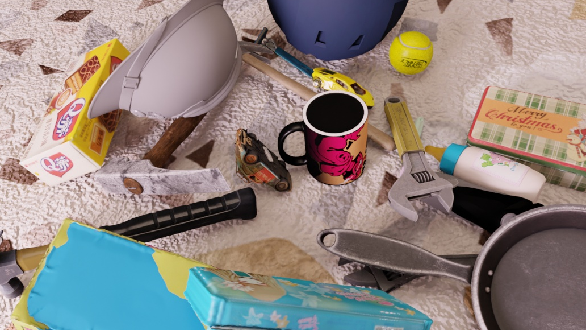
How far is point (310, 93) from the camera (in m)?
0.771
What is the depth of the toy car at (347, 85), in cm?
78.0
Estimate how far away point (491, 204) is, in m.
0.598
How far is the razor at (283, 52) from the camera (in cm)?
87.7
